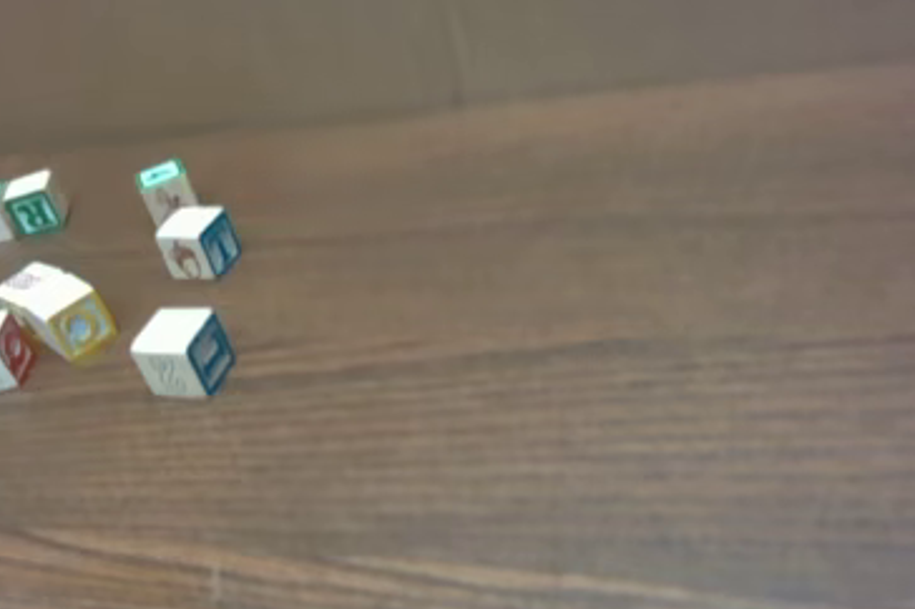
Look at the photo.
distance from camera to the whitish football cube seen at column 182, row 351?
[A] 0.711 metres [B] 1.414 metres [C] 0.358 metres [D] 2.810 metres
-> C
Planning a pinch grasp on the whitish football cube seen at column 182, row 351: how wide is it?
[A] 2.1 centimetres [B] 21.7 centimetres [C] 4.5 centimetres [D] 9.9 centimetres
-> C
